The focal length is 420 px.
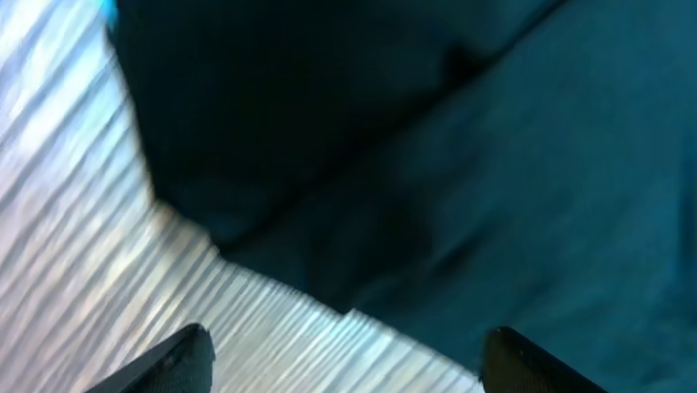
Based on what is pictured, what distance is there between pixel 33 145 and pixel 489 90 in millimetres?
136

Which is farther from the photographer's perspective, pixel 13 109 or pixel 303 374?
pixel 303 374

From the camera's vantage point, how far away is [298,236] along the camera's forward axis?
0.138 metres

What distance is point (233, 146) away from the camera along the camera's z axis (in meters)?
0.124

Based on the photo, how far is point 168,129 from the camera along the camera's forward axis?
120 millimetres

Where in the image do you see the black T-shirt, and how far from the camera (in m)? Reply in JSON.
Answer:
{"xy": [454, 133], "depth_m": 0.135}

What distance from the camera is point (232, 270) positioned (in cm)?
14.4

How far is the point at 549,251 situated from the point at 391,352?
0.076 metres

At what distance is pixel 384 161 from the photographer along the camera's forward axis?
0.134m

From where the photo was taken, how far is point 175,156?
0.123m

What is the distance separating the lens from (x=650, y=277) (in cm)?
17.1

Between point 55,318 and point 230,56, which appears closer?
point 230,56

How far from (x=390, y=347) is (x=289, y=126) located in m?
0.104

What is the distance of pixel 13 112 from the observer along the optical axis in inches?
4.37

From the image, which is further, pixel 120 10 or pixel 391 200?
pixel 391 200

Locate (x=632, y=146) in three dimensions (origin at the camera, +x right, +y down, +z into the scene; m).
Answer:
(0.103, -0.018, 0.149)

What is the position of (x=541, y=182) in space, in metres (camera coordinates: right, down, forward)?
(0.070, -0.005, 0.149)

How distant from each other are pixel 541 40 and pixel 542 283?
92 mm
